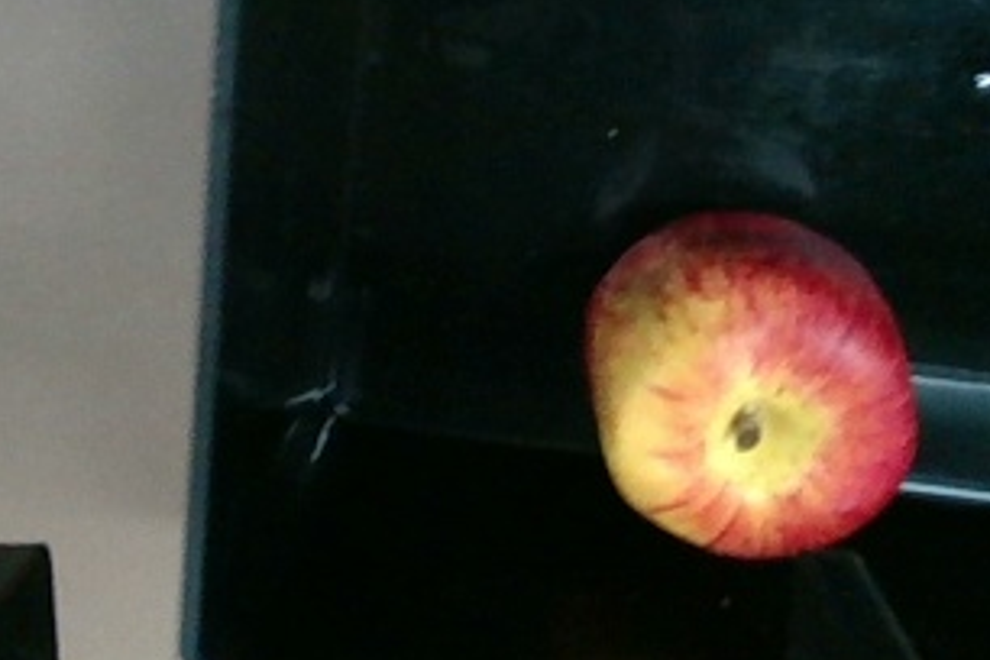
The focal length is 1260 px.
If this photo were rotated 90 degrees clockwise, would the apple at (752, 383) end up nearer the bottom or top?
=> bottom
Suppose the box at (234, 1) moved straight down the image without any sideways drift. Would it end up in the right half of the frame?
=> no
